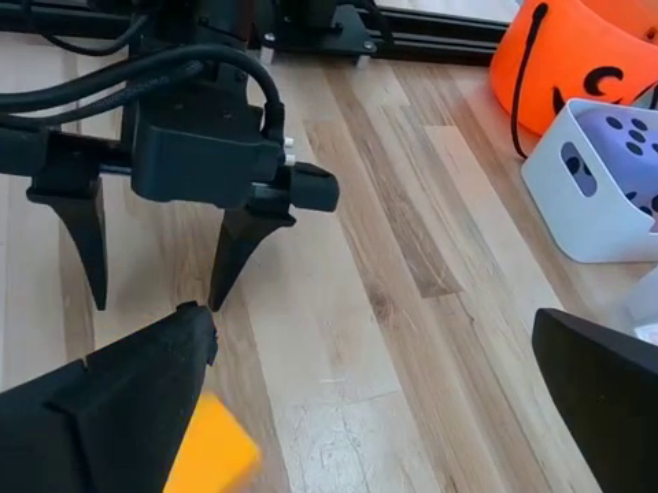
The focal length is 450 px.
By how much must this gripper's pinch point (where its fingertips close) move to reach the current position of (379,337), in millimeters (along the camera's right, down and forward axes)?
(23, 44, 200)

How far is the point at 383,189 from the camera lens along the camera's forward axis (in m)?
0.388

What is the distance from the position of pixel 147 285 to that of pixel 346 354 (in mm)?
134

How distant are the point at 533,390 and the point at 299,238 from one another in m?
0.204

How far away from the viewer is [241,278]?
0.990 feet

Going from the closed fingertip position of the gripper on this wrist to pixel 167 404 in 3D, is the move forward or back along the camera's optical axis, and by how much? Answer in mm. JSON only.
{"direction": "back", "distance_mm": 24}

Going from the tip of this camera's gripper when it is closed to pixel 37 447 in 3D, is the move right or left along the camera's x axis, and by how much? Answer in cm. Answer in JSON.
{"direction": "left", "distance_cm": 4.7}

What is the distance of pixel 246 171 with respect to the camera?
0.610ft

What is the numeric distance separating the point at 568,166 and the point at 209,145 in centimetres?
35.2

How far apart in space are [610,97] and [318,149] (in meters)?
0.297

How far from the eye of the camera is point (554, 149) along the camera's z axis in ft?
1.362

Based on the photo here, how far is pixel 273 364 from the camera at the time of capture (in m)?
0.276

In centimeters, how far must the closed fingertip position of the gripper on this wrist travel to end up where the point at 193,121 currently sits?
12.0

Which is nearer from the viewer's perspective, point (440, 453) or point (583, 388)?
point (583, 388)

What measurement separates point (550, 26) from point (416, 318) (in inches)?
12.49

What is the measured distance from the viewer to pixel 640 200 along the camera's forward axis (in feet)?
1.340

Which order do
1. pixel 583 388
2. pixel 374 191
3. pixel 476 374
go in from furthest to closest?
pixel 374 191 > pixel 476 374 > pixel 583 388

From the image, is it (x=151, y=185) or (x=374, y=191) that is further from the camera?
(x=374, y=191)

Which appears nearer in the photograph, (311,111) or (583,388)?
(583,388)

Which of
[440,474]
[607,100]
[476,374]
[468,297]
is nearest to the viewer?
[440,474]

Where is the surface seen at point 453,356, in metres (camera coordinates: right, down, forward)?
(0.089, 0.079, 0.318)

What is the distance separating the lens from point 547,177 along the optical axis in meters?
0.426

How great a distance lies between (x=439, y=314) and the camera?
1.096ft

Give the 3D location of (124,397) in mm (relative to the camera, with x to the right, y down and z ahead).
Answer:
(-33, 24, 71)

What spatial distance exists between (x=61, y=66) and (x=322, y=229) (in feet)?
0.806

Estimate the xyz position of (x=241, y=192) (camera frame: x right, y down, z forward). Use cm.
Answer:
(-3.7, -2.3, 19.1)

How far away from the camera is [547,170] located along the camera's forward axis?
42.5 cm
